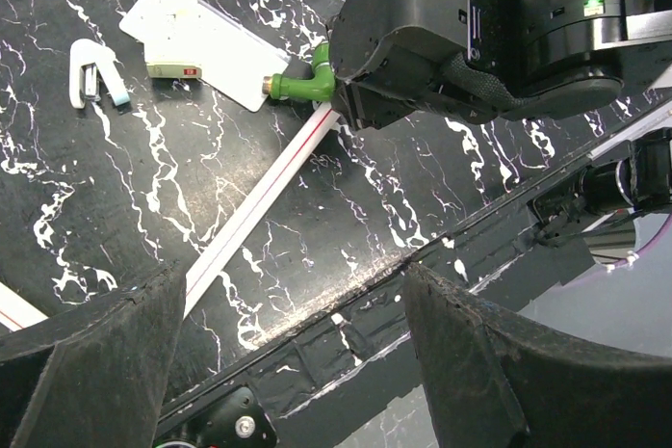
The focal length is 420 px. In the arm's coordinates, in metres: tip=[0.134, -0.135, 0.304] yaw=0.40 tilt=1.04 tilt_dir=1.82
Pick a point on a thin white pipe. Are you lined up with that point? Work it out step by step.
Thin white pipe: pixel (215, 257)
Spot straight below the gripper: (229, 277)
Gap right in the picture ≈ -0.016 m
Gap up in the picture ≈ 0.020 m
Picture right, in the arm's axes = (cos(yaw), sin(yaw)) = (cos(0.40), sin(0.40)) = (0.921, 0.389)
Picture up, in the arm's axes = (-sin(yaw), cos(yaw)) = (-0.389, 0.921)
Move = gap right × picture right + gap up × picture up = -0.016 × (0.921, 0.389) + 0.020 × (-0.389, 0.921) = (-0.023, 0.012) m
Goal = tip + move = (0.134, -0.135) + (-0.023, 0.012) = (0.111, -0.123) m
Distance to move = √((-0.023)² + 0.012²) = 0.026 m
Lined up (within 0.02 m)? 0.026 ≥ 0.02, so no
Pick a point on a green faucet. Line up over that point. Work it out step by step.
Green faucet: pixel (282, 87)
Spot straight below the gripper: (229, 277)
Gap right in the picture ≈ 0.050 m
Gap up in the picture ≈ 0.204 m
Picture right, in the arm's axes = (cos(yaw), sin(yaw)) = (cos(0.40), sin(0.40)) = (0.921, 0.389)
Picture up, in the arm's axes = (-sin(yaw), cos(yaw)) = (-0.389, 0.921)
Move = gap right × picture right + gap up × picture up = 0.050 × (0.921, 0.389) + 0.204 × (-0.389, 0.921) = (-0.033, 0.207) m
Goal = tip + move = (0.134, -0.135) + (-0.033, 0.207) = (0.101, 0.072) m
Distance to move = √((-0.033)² + 0.207²) = 0.210 m
Lined up before moving (within 0.02 m)? 0.210 ≥ 0.02, so no
